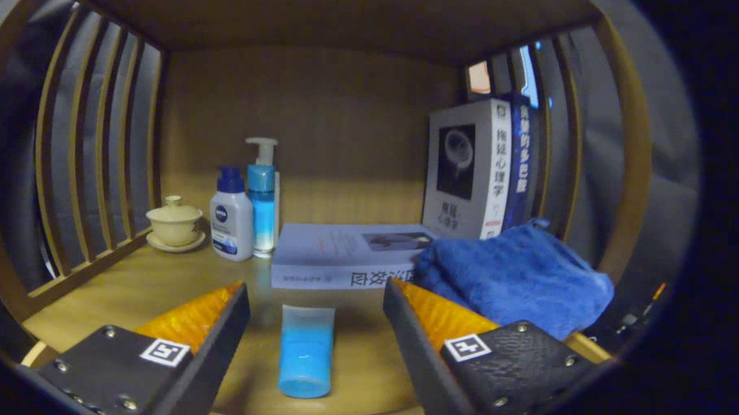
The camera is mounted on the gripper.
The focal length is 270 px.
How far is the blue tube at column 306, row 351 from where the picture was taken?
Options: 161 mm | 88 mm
161 mm
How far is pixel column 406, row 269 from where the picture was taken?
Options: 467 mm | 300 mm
300 mm
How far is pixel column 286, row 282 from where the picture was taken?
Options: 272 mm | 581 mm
272 mm
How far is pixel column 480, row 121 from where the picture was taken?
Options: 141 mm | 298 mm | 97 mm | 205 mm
298 mm
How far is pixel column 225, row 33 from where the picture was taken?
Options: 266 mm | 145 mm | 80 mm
266 mm
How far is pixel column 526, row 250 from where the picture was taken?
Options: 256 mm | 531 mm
256 mm
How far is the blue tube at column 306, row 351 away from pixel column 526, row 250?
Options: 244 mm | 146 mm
244 mm
